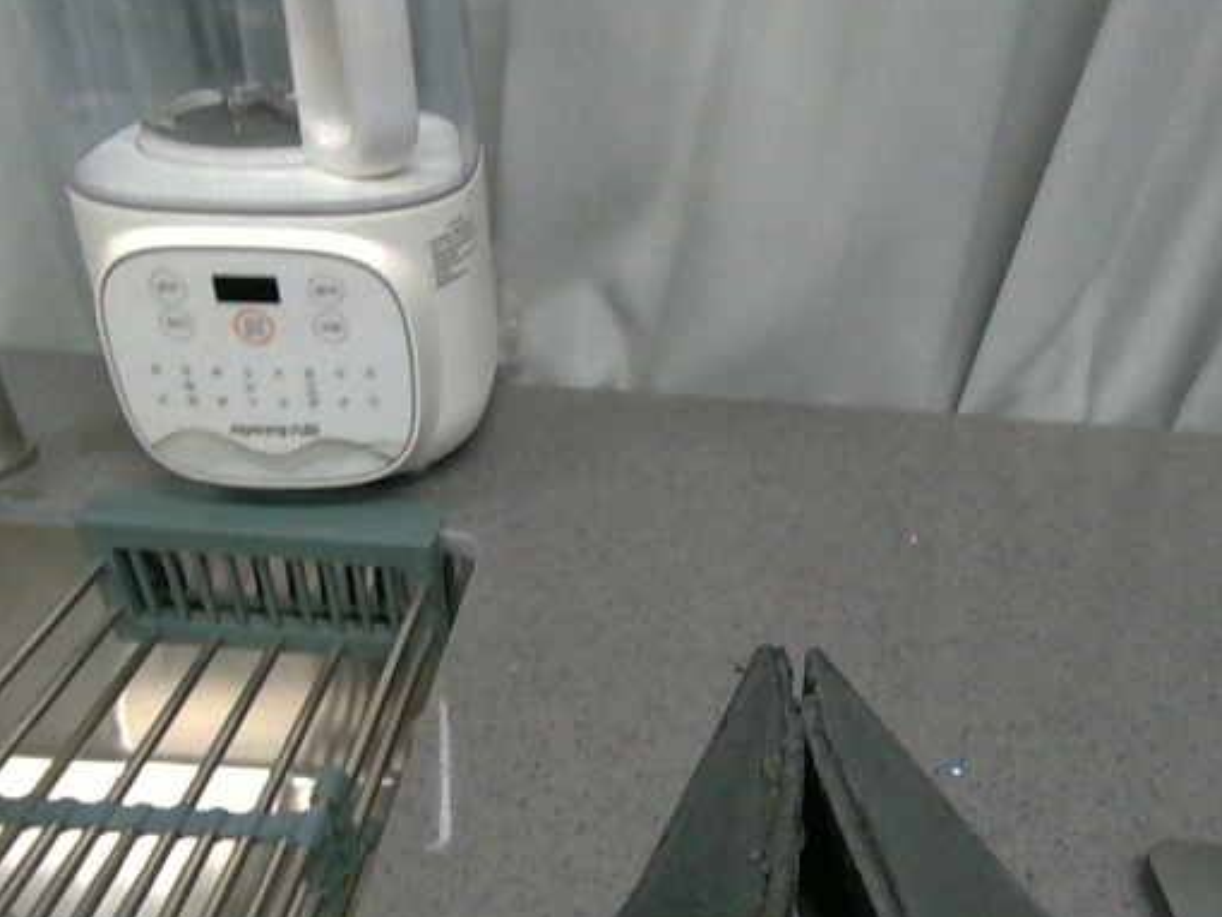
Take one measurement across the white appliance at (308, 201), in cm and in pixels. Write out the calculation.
Real size ≈ 19.5 cm
Edges: (73, 201), (483, 201)
Size in pixels = 483 - 73 = 410 px
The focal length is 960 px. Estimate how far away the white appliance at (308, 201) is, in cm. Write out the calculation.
Distance = focal length · real size / size in pixels = 960 · 19.5 / 410 = 45.7 cm
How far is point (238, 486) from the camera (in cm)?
54.5
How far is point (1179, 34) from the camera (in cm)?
55.0
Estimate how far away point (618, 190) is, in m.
0.641
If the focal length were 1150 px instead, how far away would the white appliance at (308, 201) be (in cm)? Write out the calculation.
Distance = focal length · real size / size in pixels = 1150 · 19.5 / 410 = 54.7 cm
